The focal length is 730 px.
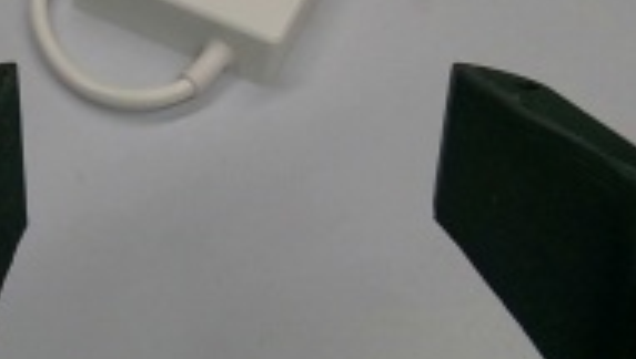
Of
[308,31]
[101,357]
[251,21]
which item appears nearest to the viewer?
[101,357]

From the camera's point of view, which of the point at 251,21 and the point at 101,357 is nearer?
the point at 101,357

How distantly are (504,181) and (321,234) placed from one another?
144 millimetres

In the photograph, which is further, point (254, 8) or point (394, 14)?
point (394, 14)

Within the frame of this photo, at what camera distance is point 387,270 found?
0.241 m

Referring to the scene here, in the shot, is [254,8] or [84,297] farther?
[254,8]

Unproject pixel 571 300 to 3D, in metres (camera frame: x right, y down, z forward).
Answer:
(0.028, 0.014, 0.092)

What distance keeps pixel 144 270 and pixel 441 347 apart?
0.302 ft

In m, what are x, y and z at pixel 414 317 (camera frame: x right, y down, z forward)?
(0.028, 0.042, 0.235)

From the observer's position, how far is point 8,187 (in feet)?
0.306

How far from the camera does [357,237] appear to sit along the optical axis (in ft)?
0.802

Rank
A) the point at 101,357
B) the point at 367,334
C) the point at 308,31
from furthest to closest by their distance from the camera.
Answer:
the point at 308,31, the point at 367,334, the point at 101,357

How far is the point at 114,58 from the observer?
10.28 inches

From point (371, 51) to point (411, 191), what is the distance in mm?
62

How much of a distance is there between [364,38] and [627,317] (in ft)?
0.715

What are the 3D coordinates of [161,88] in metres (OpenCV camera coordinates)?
(-0.055, -0.032, 0.247)

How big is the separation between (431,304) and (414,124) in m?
0.068

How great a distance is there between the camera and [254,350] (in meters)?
0.218

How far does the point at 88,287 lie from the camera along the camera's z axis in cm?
21.5

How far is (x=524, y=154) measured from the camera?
9.7 cm

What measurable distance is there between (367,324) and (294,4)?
11.3 cm

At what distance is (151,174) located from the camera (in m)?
0.238

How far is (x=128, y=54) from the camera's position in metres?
0.263
